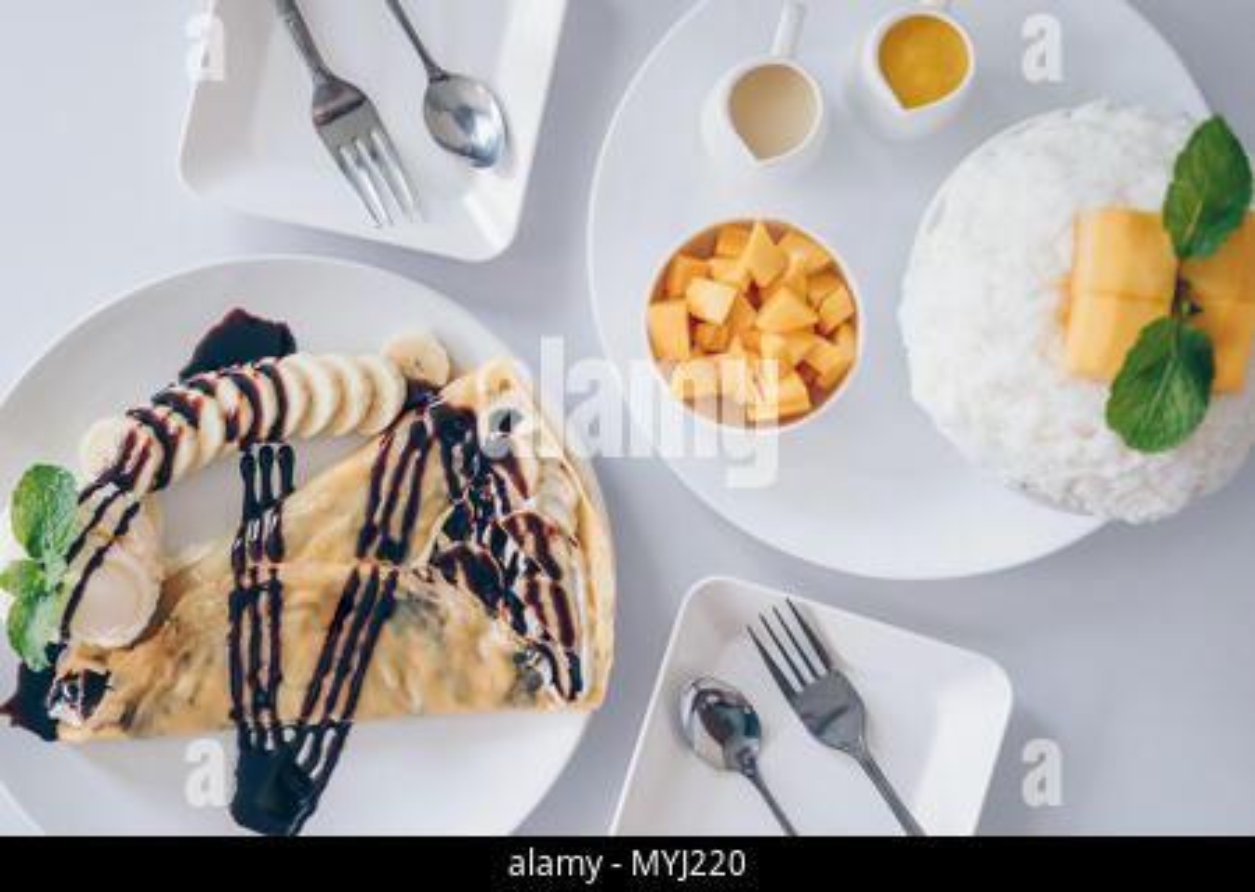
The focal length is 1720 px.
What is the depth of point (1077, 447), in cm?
59.6
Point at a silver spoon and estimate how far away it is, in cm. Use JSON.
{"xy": [726, 734], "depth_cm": 66.0}
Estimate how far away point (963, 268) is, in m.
0.605
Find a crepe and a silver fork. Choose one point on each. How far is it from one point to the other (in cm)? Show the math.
Crepe: pixel (377, 586), depth ~ 67.4 cm
Silver fork: pixel (826, 701), depth ~ 66.5 cm
Difference in the image plane ~ 18.0 cm
Depth difference = 67.4 - 66.5 = 0.9 cm
Straight-line distance = sqrt(difference in the image plane**2 + depth difference**2) = sqrt(18.0**2 + 0.9**2) = 18.0 cm
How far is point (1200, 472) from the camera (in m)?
0.602
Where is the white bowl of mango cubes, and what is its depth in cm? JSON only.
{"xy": [754, 327], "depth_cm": 63.9}
